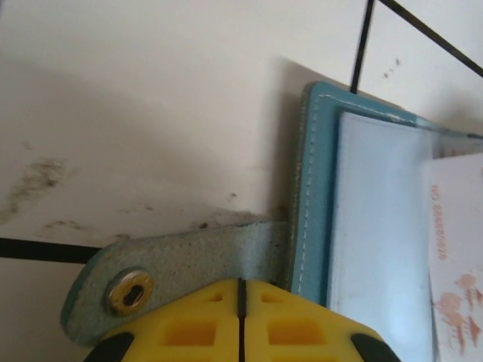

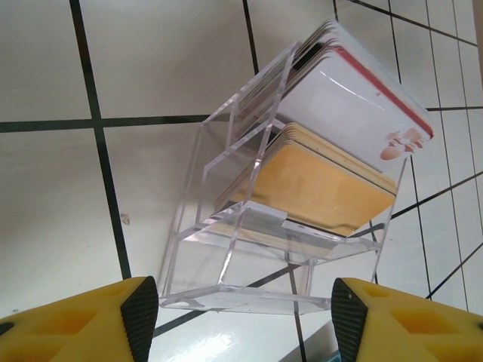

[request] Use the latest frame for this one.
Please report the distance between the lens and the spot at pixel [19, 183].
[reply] 11.3 cm
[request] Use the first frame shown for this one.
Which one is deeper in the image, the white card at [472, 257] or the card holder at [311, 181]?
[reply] the white card
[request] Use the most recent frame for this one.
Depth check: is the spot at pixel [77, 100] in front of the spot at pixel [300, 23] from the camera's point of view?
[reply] yes
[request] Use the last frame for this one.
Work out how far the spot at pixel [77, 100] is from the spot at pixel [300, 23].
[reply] 16.7 cm
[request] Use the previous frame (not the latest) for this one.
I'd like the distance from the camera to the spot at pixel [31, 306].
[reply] 7.0 cm
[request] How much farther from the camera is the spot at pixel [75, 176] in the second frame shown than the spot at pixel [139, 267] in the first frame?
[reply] 4.7 cm
